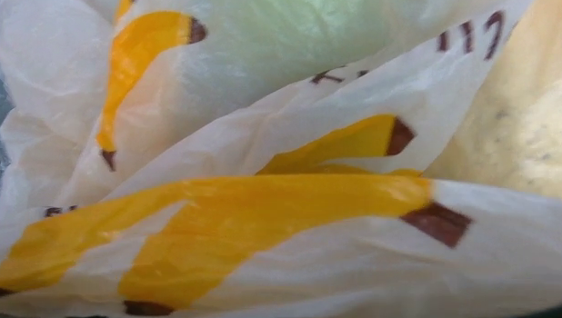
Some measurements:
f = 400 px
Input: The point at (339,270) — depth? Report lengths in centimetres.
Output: Roughly 6.5 cm.
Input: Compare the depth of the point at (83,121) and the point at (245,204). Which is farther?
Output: The point at (83,121), I'd say.
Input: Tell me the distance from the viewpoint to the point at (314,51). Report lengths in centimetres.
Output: It's roughly 16.2 cm from the lens.
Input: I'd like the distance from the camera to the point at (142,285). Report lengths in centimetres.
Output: 6.2 cm, roughly.
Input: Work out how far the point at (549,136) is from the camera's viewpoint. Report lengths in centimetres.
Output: I'd say 15.0 cm.
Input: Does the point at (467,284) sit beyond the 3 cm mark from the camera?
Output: yes
